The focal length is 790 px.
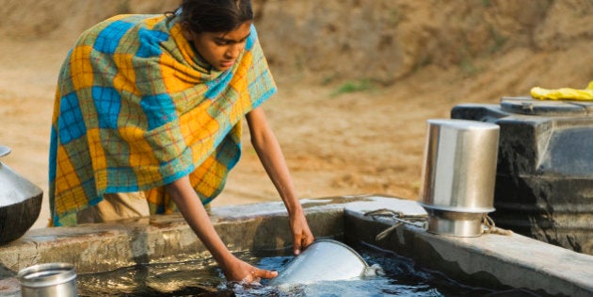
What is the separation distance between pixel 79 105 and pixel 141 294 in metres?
0.79

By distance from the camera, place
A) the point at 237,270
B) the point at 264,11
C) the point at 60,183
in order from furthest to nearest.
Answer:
the point at 264,11 → the point at 60,183 → the point at 237,270

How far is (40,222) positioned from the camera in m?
5.52

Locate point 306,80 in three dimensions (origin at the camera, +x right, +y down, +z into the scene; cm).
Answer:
(15, -101, 1177)

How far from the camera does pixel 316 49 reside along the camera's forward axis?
474 inches

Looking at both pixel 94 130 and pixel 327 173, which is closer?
pixel 94 130

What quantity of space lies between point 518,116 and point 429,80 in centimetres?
723

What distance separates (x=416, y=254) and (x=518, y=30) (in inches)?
320

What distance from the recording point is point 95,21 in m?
16.1

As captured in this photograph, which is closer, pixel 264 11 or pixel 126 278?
pixel 126 278

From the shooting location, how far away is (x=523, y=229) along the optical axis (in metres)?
3.57

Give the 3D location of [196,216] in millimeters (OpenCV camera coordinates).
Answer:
(-350, 237, 2756)

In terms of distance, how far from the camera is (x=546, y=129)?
3.49 meters

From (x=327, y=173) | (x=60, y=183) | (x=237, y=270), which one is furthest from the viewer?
(x=327, y=173)

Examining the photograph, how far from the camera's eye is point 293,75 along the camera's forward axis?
1195 centimetres

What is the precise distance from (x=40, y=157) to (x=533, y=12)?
6.64 meters

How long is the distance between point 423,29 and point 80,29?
8.05 metres

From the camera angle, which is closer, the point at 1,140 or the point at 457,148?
the point at 457,148

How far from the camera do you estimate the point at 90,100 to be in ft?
9.96

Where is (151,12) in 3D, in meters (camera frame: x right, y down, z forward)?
(-2.72, -2.53, 14.74)

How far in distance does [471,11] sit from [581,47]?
1.73m

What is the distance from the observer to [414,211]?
345cm

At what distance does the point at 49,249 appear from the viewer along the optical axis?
297 cm
